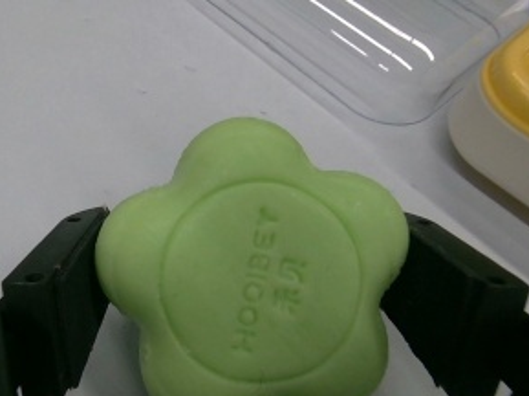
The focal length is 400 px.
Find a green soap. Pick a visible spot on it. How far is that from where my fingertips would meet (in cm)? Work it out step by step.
Where the fingertips would meet: pixel (239, 243), depth ≈ 11.2 cm
Green soap: pixel (249, 253), depth ≈ 6.8 cm
Forward = object depth - fingertip depth = 6.8 - 11.2 = -4.4 cm
Right of the fingertips ≈ -0.2 cm
Down from the fingertips ≈ -0.1 cm
Distance = √(forward² + right² + down²) = √((-4.4)² + (-0.2)² + (-0.1)²) = 4.4 cm
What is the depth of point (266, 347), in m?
0.070
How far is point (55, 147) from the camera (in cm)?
14.1
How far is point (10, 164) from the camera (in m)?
0.137
